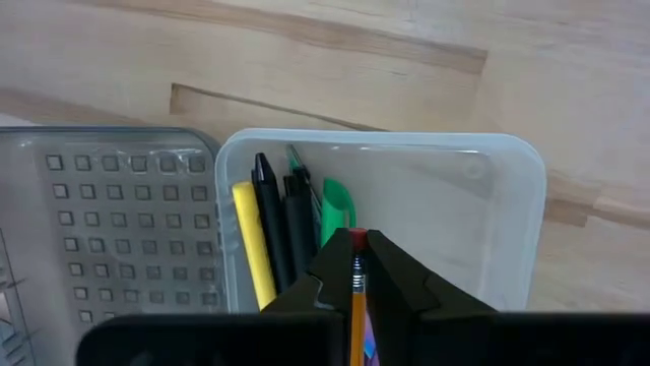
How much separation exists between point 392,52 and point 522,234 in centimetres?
10.9

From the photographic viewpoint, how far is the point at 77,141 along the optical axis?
0.187 metres

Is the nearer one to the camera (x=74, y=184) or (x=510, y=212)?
(x=510, y=212)

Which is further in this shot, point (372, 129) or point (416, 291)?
point (372, 129)

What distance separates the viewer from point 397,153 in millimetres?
164

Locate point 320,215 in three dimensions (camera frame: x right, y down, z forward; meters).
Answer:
(-0.004, 0.015, 0.172)

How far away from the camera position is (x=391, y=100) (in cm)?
15.9

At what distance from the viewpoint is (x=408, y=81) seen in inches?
6.13

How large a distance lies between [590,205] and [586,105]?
1.83 inches

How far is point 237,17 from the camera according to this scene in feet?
0.542

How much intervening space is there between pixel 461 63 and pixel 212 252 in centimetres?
16.8

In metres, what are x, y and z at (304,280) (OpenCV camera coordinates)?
(-0.005, 0.020, 0.071)

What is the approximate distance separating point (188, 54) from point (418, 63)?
0.394ft

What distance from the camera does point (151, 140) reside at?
18.5 cm

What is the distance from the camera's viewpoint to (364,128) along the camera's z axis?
16.5 centimetres

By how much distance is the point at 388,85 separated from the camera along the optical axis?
0.158 m

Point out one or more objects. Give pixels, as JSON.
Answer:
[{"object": "thin orange pencil", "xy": [358, 311]}, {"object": "clear plastic supply box", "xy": [508, 183]}]

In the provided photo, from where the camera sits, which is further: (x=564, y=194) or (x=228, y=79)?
(x=228, y=79)
